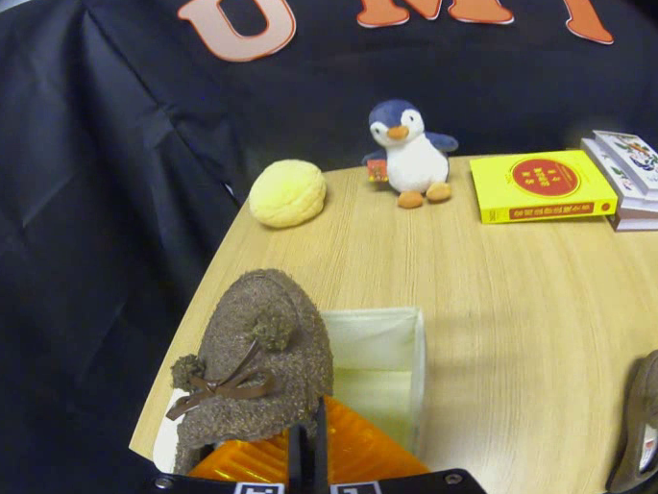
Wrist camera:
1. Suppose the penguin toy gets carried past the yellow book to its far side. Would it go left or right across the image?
right
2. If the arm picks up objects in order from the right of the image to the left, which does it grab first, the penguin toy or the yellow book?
the yellow book
